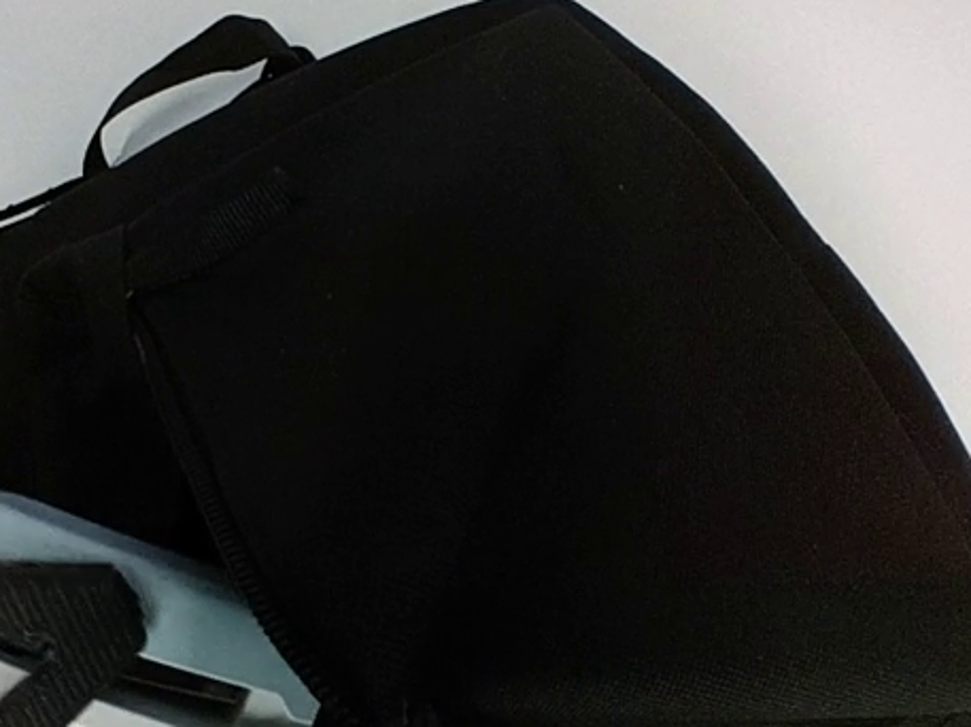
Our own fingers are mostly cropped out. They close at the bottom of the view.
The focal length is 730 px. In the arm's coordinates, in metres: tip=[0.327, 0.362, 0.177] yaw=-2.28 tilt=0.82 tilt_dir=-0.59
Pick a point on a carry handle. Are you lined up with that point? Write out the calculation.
Carry handle: at (183, 71)
Spot straight below the gripper: (453, 654)
Error right in the picture ≈ -0.105 m
Error up in the picture ≈ 0.231 m
Picture right, in the arm's axes = (cos(yaw), sin(yaw)) = (cos(-2.28), sin(-2.28)) = (-0.651, -0.759)
Picture up, in the arm's axes = (-sin(yaw), cos(yaw)) = (0.759, -0.651)
Move = error right × picture right + error up × picture up = -0.105 × (-0.651, -0.759) + 0.231 × (0.759, -0.651) = (0.244, -0.071) m
Goal = tip + move = (0.327, 0.362) + (0.244, -0.071) = (0.571, 0.291) m
Length of the move = √(0.244² + (-0.071)²) = 0.254 m
Lined up (within 0.02 m)? 0.254 ≥ 0.02, so no
